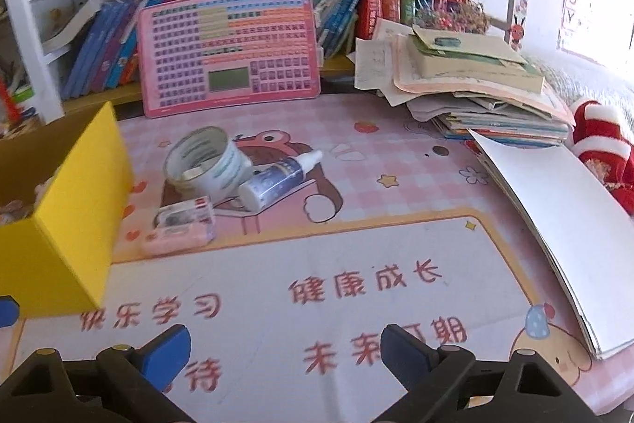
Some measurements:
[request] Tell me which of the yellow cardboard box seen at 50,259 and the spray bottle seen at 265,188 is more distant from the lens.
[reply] spray bottle
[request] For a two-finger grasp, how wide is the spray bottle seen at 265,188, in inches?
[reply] 1.3
